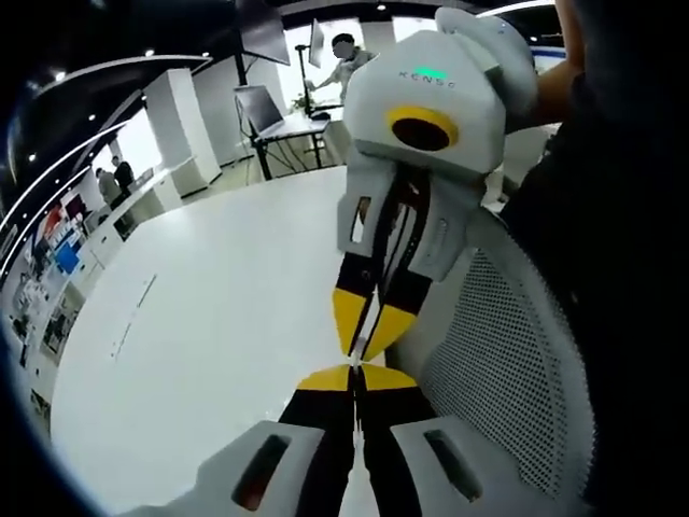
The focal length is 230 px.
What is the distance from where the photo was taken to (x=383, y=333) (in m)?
0.134

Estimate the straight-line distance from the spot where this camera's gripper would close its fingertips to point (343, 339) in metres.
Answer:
0.018

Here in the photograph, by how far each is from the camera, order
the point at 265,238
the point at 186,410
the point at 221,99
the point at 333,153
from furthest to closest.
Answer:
the point at 221,99 > the point at 333,153 > the point at 265,238 > the point at 186,410

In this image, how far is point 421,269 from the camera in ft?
0.408

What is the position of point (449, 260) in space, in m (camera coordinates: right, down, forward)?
(0.056, 0.000, 0.121)

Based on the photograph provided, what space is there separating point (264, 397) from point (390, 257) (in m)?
0.237

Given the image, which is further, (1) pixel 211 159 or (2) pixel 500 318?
(1) pixel 211 159

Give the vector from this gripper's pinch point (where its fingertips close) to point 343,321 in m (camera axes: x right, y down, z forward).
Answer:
(-0.002, -0.012, 0.014)

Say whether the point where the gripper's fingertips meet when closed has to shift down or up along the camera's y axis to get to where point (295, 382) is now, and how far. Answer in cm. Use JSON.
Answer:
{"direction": "down", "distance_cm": 10.2}

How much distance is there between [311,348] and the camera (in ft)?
0.921

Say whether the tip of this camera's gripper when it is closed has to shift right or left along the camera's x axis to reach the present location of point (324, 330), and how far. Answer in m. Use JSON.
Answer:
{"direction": "left", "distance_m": 0.033}

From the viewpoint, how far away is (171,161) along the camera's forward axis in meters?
3.005

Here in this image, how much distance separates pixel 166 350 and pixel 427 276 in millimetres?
440

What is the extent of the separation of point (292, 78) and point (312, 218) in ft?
13.951

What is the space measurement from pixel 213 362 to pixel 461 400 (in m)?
0.333

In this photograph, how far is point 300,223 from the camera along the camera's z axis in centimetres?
50.6

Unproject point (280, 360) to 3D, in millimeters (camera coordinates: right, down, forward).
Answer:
(-93, 133, 271)

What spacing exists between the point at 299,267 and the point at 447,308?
254 millimetres

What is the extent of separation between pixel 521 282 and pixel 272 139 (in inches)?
33.84

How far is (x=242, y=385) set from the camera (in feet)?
0.806

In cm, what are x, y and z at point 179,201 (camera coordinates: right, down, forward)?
(-241.4, -80.6, 246.5)

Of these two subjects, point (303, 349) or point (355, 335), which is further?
point (303, 349)

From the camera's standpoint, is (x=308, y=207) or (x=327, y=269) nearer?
(x=327, y=269)

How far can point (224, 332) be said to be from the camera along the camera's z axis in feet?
1.025

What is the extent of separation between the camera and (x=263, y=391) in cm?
23.9

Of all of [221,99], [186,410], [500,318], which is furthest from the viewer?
[221,99]

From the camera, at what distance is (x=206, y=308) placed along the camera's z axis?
35.3cm
